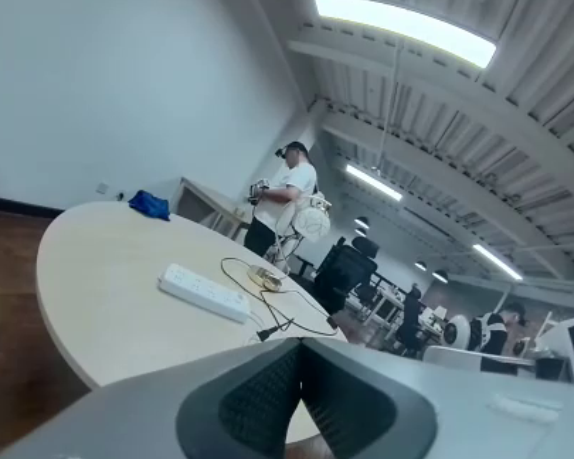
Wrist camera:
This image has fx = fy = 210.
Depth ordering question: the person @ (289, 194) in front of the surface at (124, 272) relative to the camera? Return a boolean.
false
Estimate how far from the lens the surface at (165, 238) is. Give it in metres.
roughly 0.634 m
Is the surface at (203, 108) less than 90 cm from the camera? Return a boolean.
false
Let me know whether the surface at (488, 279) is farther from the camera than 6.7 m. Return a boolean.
false
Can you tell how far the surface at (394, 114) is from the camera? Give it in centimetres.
roughly 238.3 cm
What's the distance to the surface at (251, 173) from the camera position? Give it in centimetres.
roughly 292.9 cm
